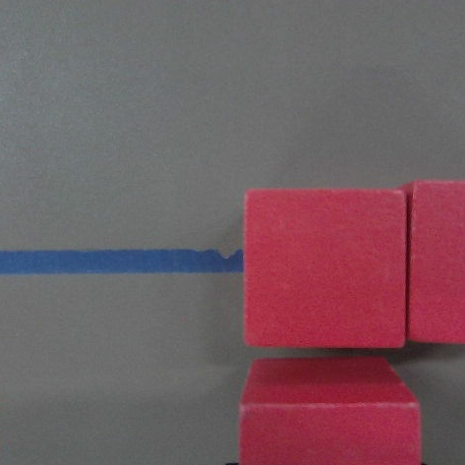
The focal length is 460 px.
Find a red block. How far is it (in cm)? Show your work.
Pixel: (318, 415)
Edge pixels: (240, 414), (418, 414)
Size in the image = 418 - 240 = 178 px
Physical size ≈ 5.1 cm
Depth = focal length * physical size / size in the image = 460 * 5.1 / 178 = 13.2 cm
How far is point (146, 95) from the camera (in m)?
0.191
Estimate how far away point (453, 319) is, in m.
0.145
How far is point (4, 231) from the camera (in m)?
0.191
